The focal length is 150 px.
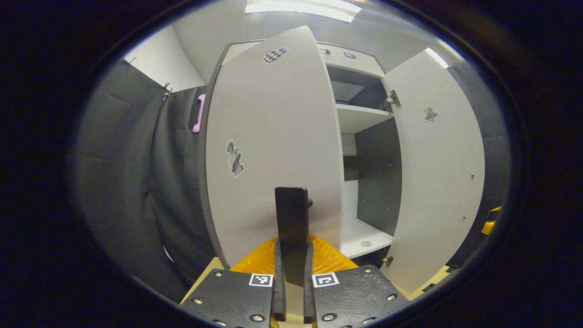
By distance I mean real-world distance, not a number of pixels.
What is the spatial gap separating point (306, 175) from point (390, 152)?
37.9 centimetres

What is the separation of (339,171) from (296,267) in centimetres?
11.3

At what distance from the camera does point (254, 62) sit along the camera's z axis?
0.551ft

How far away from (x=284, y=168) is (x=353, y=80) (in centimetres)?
46.9

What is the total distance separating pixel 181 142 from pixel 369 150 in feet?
3.186

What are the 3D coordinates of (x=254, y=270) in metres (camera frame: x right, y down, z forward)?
(-0.025, 0.084, 0.076)

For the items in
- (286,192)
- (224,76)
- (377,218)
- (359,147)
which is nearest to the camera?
(286,192)

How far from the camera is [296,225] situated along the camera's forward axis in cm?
10.7

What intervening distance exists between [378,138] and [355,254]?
431 mm

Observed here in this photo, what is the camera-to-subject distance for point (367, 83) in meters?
0.386

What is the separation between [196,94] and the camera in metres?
0.716

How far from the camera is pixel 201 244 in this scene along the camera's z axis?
0.692 meters

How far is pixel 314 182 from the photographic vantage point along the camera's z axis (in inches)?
5.61

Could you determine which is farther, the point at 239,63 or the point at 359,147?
the point at 359,147

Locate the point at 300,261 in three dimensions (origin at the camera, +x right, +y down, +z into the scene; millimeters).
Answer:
(9, 96, 103)

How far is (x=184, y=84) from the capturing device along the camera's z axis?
118.6 cm

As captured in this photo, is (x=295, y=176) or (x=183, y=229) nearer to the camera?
(x=295, y=176)

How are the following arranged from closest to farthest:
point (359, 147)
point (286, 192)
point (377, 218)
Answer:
1. point (286, 192)
2. point (377, 218)
3. point (359, 147)

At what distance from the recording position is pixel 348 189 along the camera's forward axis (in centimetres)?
57.2

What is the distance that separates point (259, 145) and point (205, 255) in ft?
3.504

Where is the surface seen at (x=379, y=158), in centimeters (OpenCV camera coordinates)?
(30.7, -2.9, 43.6)

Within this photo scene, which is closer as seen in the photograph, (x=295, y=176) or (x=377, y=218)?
(x=295, y=176)

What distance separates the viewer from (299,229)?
10.7cm
